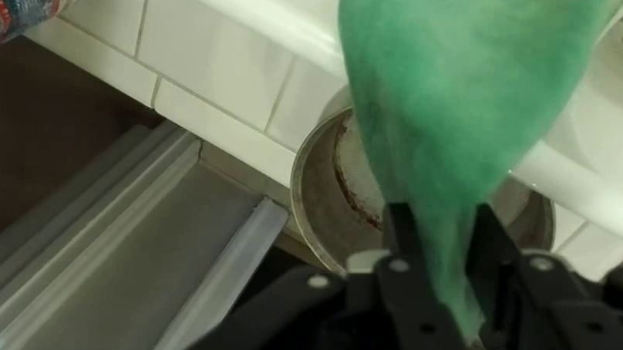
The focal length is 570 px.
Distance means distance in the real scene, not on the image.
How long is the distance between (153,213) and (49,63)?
526 mm

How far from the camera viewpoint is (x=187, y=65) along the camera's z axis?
408mm

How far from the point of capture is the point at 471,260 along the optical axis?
0.531 feet

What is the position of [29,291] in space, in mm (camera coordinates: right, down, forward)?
(-531, 221, 1097)

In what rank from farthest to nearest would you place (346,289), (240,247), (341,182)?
(240,247), (341,182), (346,289)

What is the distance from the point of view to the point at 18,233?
3.968ft

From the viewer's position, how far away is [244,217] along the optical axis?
5.034 feet

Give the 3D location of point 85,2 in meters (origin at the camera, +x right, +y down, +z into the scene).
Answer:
(-0.160, -0.123, 0.410)

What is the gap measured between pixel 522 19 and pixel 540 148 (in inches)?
2.85

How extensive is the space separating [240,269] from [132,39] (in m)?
1.05

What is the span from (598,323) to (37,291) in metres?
1.18

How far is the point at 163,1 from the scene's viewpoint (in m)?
0.39

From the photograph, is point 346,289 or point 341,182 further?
point 341,182

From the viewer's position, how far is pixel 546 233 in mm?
311

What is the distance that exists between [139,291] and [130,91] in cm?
91.7

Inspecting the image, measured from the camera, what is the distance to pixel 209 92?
16.34 inches

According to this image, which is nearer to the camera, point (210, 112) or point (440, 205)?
point (440, 205)

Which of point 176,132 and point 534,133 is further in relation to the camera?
point 176,132

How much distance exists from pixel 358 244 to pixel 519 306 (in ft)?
0.91

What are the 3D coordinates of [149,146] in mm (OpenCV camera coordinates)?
(-420, -75, 1489)

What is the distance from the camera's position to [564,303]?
10.3 cm

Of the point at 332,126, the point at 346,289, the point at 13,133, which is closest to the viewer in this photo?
the point at 346,289

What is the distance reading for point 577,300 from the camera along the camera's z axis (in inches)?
4.14
